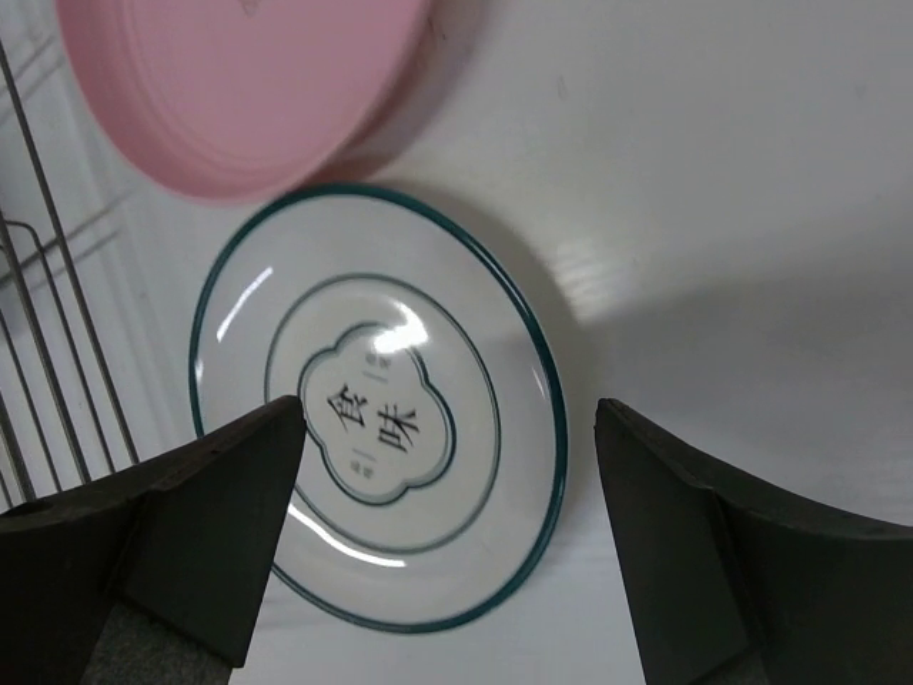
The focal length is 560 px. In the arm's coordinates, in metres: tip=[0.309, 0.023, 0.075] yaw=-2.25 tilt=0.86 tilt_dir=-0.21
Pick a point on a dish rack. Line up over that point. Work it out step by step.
Dish rack: pixel (62, 441)
Spot straight below the gripper: (529, 374)
Error right in the image ~ -0.307 m
Error up in the image ~ -0.070 m
Image right, in the arm's axes = (cos(yaw), sin(yaw)) = (cos(-2.25), sin(-2.25)) = (-0.628, -0.778)
Image up, in the arm's axes = (-sin(yaw), cos(yaw)) = (0.778, -0.628)
Move = error right * image right + error up * image up = -0.307 * (-0.628, -0.778) + (-0.070) * (0.778, -0.628) = (0.138, 0.283) m
Goal = tip + move = (0.309, 0.023) + (0.138, 0.283) = (0.447, 0.306) m
Length of the move = sqrt(0.138**2 + 0.283**2) = 0.315 m
Lined up already (within 0.02 m)? 0.315 >= 0.02, so no
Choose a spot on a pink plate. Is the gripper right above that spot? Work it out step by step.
Pink plate: pixel (230, 99)
Spot straight below the gripper: (529, 374)
Error right in the image ~ -0.136 m
Error up in the image ~ 0.110 m
Image right, in the arm's axes = (cos(yaw), sin(yaw)) = (cos(-2.25), sin(-2.25)) = (-0.628, -0.778)
Image up, in the arm's axes = (-sin(yaw), cos(yaw)) = (0.778, -0.628)
Move = error right * image right + error up * image up = -0.136 * (-0.628, -0.778) + 0.110 * (0.778, -0.628) = (0.171, 0.037) m
Goal = tip + move = (0.309, 0.023) + (0.171, 0.037) = (0.480, 0.060) m
Length of the move = sqrt(0.171**2 + 0.037**2) = 0.175 m
Lined up (within 0.02 m)? 0.175 >= 0.02, so no
